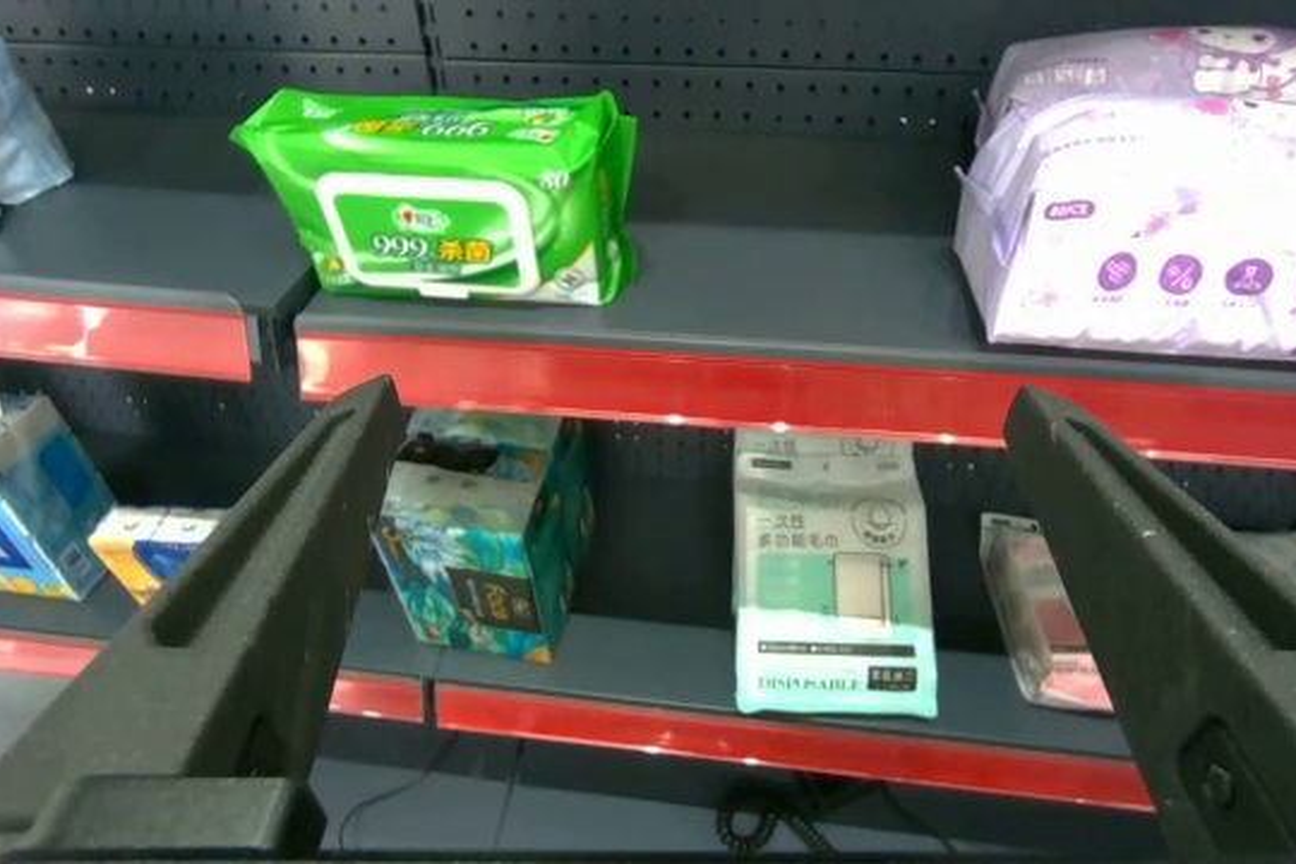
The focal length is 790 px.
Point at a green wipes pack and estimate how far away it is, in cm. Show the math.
Location: (438, 193)
Endpoints: (276, 195), (627, 198)
Span in the image = sqrt((627 - 276)^2 + (198 - 195)^2) = 351 px
Actual span ≈ 18.6 cm
Distance from the camera = focal length * actual span / span in the image = 790 * 18.6 / 351 = 41.9 cm
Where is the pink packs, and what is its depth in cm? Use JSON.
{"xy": [1191, 205], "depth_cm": 36.5}
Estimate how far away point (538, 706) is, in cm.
69.4
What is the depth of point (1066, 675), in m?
0.69
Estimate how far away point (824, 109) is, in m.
0.61
